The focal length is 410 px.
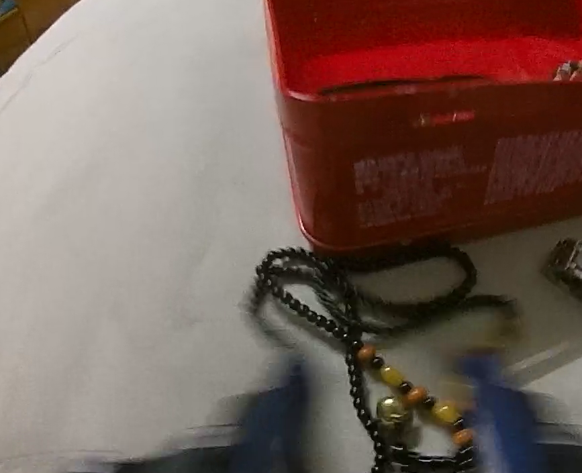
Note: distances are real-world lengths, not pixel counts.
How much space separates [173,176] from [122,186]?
0.030 meters

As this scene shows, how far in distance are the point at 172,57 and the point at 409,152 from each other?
0.261m

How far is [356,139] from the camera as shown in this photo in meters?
0.105

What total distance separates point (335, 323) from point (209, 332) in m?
0.044

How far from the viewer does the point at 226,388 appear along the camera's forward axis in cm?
12.3

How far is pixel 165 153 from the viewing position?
211 mm

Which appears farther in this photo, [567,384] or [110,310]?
[110,310]

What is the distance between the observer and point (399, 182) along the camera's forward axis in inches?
4.63

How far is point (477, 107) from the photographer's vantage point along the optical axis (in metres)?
0.099

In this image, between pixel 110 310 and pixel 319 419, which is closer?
pixel 319 419

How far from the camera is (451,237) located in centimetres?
13.9

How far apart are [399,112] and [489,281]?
71 mm

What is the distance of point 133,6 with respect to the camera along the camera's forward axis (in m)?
0.469

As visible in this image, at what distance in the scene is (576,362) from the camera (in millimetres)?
103

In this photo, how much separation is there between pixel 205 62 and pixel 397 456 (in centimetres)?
27.6

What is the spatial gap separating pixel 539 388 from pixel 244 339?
3.78 inches

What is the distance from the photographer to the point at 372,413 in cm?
10.9

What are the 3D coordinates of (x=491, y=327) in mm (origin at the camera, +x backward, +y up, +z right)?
(-119, -30, 64)

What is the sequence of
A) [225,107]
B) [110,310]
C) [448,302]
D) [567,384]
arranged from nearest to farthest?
[567,384] < [448,302] < [110,310] < [225,107]

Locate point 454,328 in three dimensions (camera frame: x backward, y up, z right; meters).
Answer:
(-0.122, -0.030, 0.051)

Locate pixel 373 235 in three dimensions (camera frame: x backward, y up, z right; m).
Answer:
(-0.134, 0.000, 0.027)

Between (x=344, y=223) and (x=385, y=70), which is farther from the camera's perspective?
(x=385, y=70)

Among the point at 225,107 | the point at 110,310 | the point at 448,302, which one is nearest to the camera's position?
the point at 448,302
